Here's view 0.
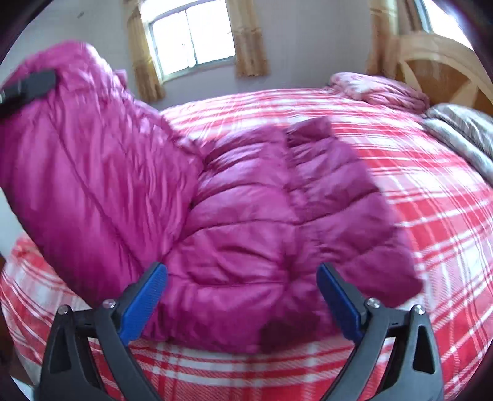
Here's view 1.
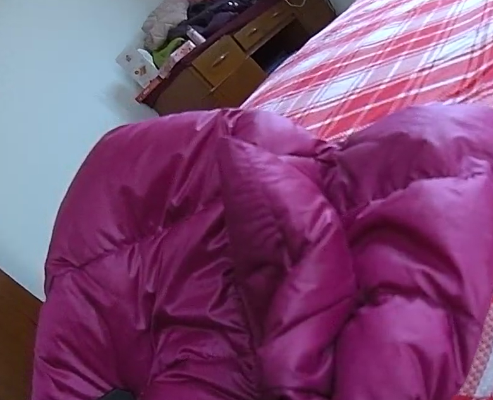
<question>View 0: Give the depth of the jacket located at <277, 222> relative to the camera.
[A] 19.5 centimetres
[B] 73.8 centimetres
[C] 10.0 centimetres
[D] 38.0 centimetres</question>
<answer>[A] 19.5 centimetres</answer>
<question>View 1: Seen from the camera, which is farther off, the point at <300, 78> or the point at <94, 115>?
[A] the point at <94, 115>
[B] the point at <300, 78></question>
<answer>[A] the point at <94, 115></answer>
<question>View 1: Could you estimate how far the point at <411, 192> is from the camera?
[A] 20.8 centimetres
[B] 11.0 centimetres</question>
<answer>[B] 11.0 centimetres</answer>
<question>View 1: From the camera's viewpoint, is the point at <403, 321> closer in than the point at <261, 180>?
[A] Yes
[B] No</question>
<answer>[A] Yes</answer>
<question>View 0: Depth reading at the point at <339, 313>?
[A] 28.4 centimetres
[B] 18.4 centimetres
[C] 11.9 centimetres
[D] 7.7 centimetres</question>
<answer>[D] 7.7 centimetres</answer>
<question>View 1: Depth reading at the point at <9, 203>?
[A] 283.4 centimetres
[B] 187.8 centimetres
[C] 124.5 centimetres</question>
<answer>[B] 187.8 centimetres</answer>
